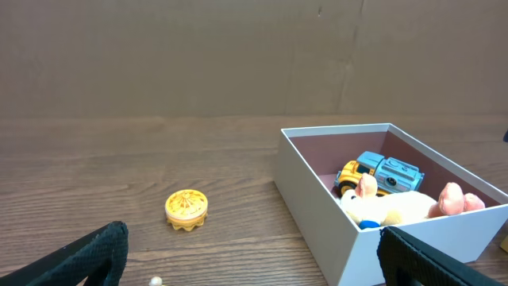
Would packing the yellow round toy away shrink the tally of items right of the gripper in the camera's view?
no

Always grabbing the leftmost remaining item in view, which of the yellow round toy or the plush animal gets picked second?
the plush animal

